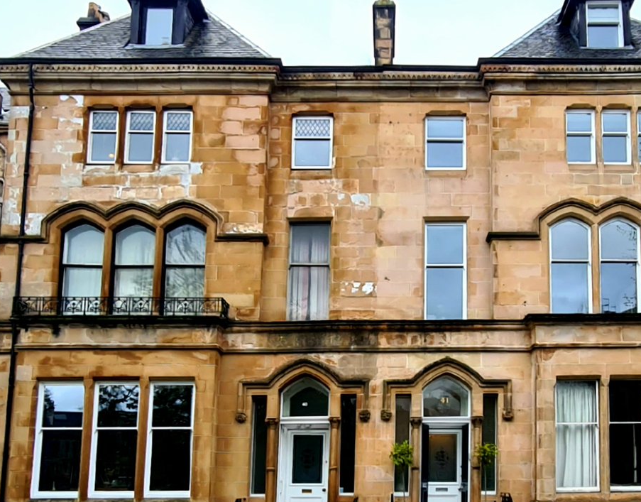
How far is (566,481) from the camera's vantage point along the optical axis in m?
18.4

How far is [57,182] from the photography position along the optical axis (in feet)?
68.3

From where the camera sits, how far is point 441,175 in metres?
20.8

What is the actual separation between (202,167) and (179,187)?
78cm

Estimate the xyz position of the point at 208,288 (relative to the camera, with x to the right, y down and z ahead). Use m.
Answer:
(-2.73, 0.92, 20.01)

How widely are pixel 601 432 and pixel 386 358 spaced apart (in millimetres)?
5223

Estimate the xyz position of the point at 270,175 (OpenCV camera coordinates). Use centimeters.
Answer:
(-129, -193, 2116)

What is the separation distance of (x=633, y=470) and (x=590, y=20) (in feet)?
38.6

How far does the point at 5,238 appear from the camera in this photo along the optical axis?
20369 millimetres

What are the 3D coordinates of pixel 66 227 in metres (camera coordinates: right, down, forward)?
(-6.32, -0.58, 20.67)

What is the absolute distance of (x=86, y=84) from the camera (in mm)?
21206

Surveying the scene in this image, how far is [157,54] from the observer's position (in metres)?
21.7

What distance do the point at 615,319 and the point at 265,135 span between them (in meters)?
9.65

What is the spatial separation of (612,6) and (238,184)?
11.1m

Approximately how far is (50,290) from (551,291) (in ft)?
40.2

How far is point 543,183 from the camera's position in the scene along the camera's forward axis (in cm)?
2010

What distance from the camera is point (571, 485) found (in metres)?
18.3

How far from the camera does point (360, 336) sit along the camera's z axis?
19594 millimetres
